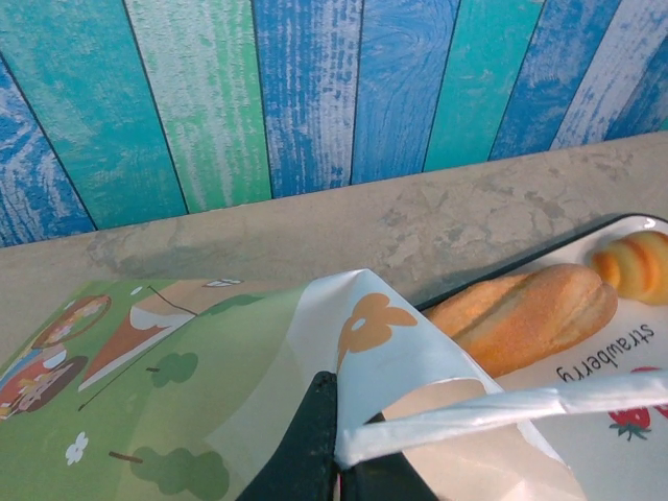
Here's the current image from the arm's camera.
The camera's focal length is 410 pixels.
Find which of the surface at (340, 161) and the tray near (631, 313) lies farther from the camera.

The surface at (340, 161).

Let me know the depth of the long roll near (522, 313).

30.0 centimeters.

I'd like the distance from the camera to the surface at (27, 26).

29.3 centimeters.

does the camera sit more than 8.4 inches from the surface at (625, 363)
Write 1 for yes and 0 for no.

1

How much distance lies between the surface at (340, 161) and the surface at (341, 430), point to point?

41.8 centimeters.

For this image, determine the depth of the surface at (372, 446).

6.1 centimeters.

